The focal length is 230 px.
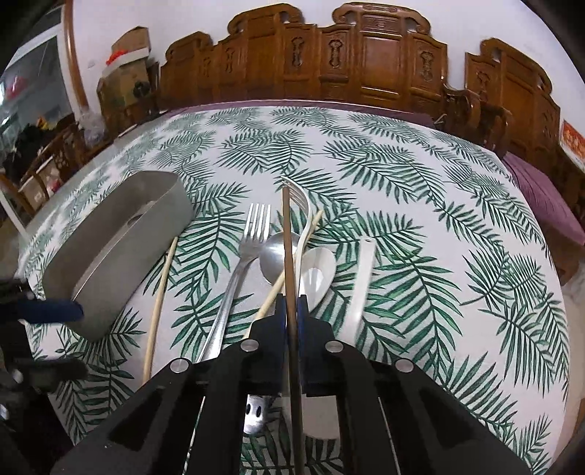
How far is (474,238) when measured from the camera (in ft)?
0.656

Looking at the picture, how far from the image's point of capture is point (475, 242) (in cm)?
19.5

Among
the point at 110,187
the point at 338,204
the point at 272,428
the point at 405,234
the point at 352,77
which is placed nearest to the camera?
the point at 272,428

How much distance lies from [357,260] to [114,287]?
0.229 meters

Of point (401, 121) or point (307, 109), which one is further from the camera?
point (307, 109)

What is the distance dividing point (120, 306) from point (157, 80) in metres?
2.185

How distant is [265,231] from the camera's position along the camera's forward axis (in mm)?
226

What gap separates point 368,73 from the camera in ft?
2.798

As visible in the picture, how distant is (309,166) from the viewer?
310 mm

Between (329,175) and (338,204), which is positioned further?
(329,175)

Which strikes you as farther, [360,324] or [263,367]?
[360,324]

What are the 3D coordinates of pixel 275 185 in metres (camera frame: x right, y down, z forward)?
(-0.020, -0.079, 0.282)

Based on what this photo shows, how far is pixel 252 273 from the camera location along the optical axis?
0.195m

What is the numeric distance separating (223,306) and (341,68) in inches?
49.76

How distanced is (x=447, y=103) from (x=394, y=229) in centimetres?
93.1

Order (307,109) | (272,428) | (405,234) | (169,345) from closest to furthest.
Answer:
(272,428) < (169,345) < (405,234) < (307,109)

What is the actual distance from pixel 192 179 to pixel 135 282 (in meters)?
0.194

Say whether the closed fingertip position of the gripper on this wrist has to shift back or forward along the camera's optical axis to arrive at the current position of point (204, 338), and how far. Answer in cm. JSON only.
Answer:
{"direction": "forward", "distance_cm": 2.8}

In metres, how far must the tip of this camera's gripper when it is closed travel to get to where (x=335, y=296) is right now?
0.057

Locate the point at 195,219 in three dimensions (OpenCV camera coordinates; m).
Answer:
(-0.114, -0.033, 0.251)

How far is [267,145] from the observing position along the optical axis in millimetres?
365

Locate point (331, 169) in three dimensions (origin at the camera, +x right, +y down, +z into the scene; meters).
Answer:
(0.057, -0.108, 0.300)

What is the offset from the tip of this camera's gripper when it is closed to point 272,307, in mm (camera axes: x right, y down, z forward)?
(-15, 10, 40)

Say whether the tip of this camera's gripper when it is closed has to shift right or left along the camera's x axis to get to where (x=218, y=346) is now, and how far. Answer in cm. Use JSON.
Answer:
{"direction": "left", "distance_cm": 5.5}

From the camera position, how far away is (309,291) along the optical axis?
167 millimetres

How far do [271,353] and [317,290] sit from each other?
93mm

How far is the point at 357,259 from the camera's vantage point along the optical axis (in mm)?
197
